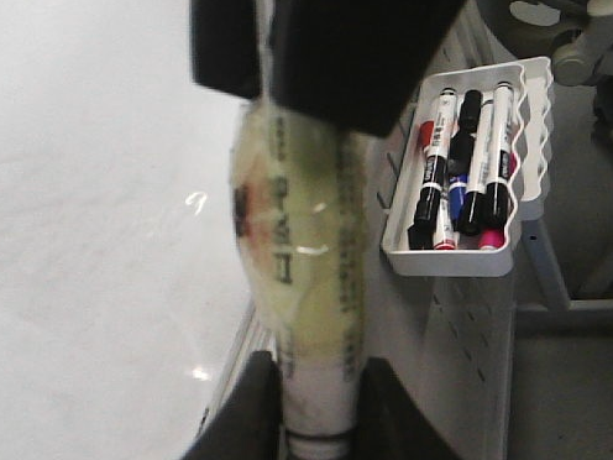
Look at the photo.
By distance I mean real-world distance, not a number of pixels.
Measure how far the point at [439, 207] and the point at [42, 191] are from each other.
Approximately 285 mm.
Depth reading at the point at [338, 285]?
I'd say 90 mm.
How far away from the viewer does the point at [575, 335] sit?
Roughly 1082 mm.
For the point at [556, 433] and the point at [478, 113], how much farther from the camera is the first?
By about 513 mm.
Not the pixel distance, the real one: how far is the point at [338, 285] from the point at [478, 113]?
Close to 423 mm.
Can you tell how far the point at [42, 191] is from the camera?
That's 216 mm.
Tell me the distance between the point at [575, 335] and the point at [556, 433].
183 mm or so.
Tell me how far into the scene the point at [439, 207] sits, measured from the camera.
431 mm, roughly.
